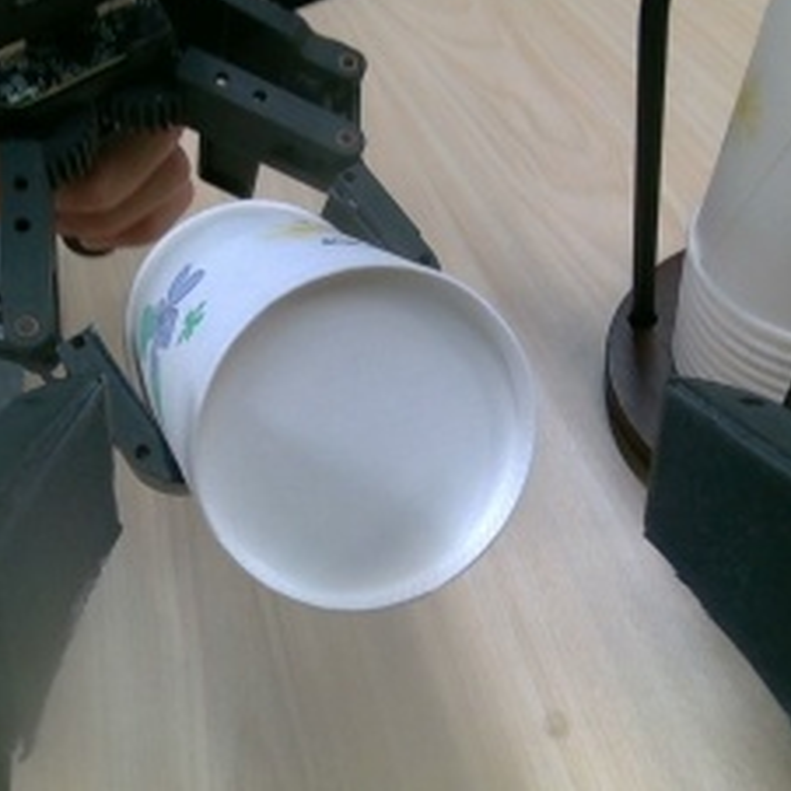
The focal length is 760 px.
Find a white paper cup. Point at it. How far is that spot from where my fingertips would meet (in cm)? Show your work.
Where the fingertips would meet: at (373, 414), depth ≈ 11.2 cm
White paper cup: at (334, 365), depth ≈ 11.0 cm
Ahead = object depth − fingertip depth = 11.0 − 11.2 = -0.2 cm
Right of the fingertips ≈ -0.6 cm
Down from the fingertips ≈ -0.7 cm
Total distance = √(ahead² + right² + down²) = √((-0.2)² + (-0.6)² + (-0.7)²) = 0.9 cm
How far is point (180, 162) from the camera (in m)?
0.231
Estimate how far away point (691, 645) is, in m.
0.192
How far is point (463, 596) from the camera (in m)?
0.215
